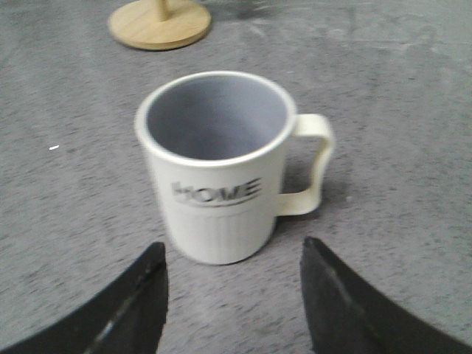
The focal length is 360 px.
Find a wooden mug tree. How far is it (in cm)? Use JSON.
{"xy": [153, 25], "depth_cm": 45.9}
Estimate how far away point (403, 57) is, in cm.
41.7
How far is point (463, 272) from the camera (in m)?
0.231
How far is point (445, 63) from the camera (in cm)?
40.7
